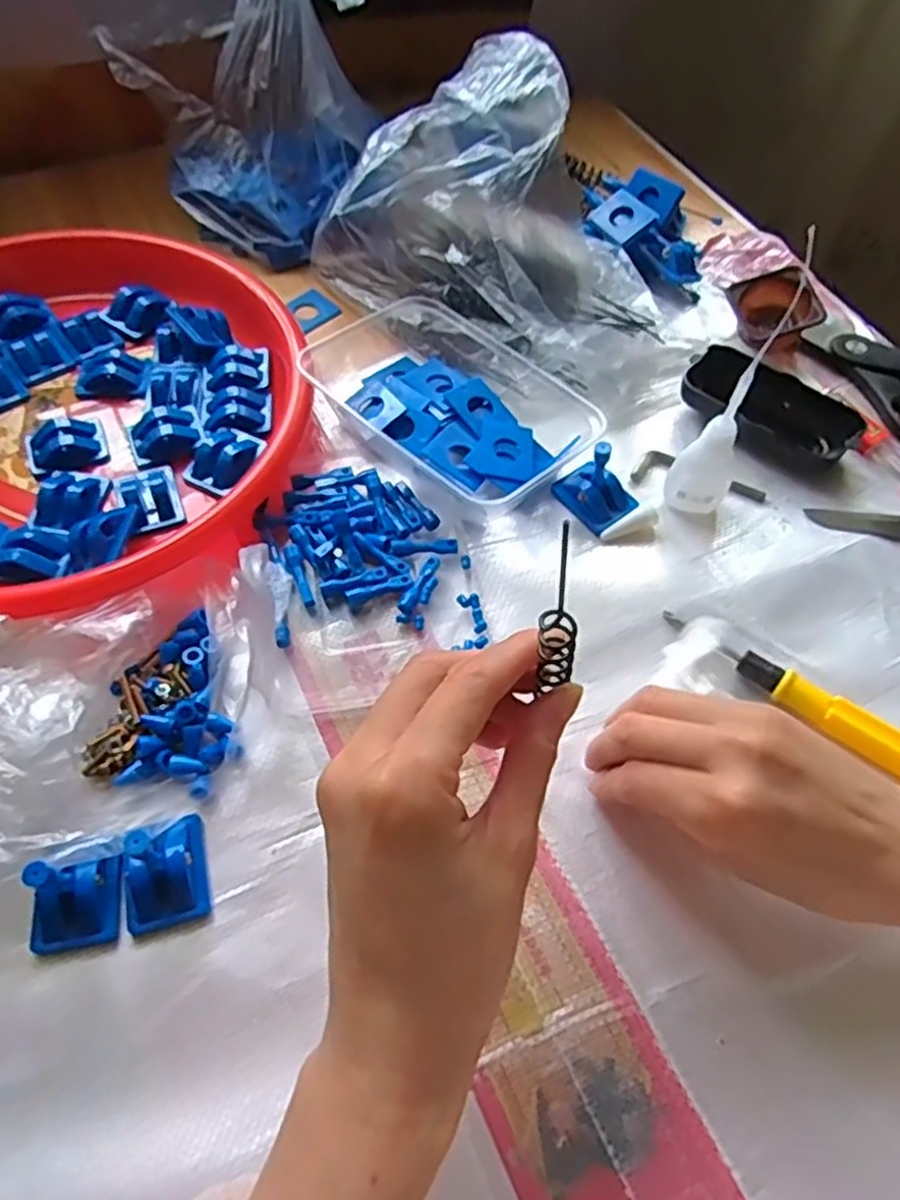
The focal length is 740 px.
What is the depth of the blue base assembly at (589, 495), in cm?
42.2
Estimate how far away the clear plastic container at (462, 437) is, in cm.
46.1
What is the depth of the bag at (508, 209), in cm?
48.0
